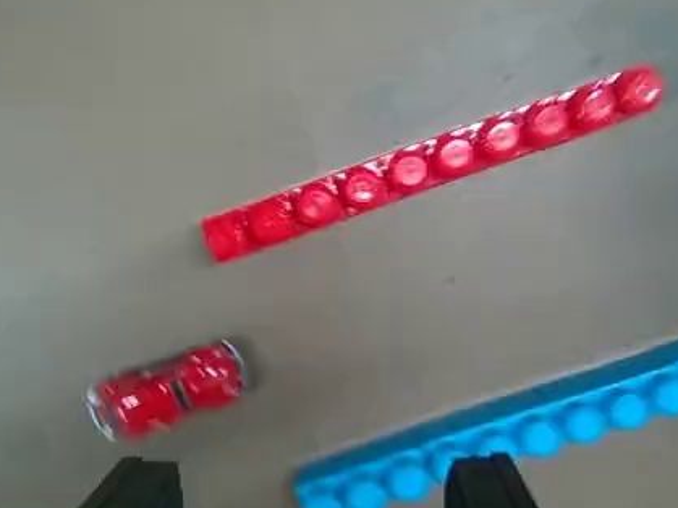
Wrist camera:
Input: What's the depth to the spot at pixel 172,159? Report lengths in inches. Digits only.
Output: 10.9
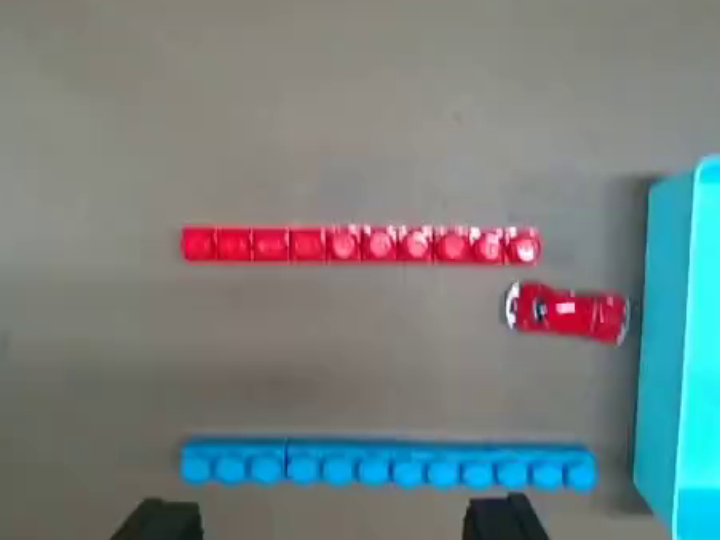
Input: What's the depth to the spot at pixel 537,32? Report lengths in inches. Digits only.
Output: 13.8
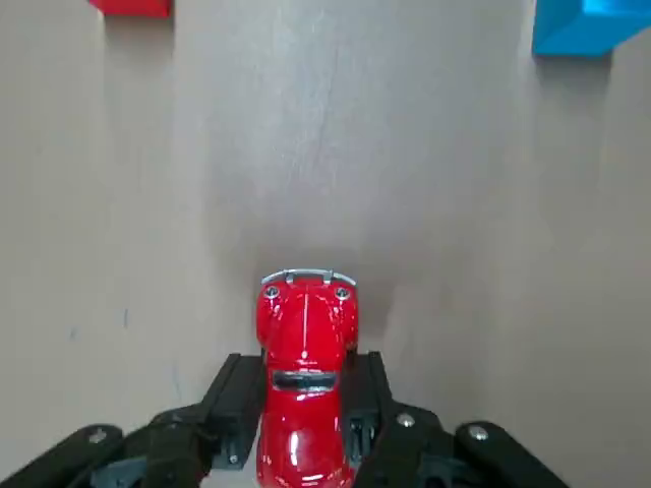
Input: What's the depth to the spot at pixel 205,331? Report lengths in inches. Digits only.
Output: 7.6
